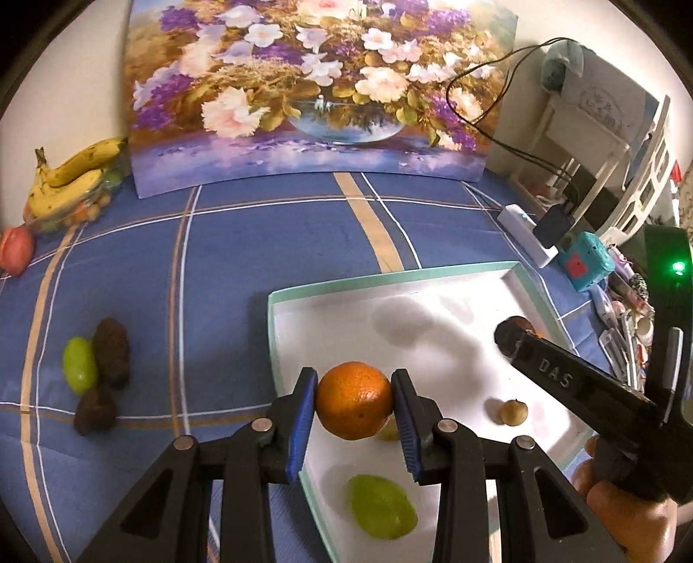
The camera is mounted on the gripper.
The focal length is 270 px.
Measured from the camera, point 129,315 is 185 mm away.
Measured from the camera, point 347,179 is 355 mm away.
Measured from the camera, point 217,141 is 267 mm away.
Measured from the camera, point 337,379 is 102 mm away.
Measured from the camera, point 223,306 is 213 mm away.
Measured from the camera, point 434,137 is 355 mm away.
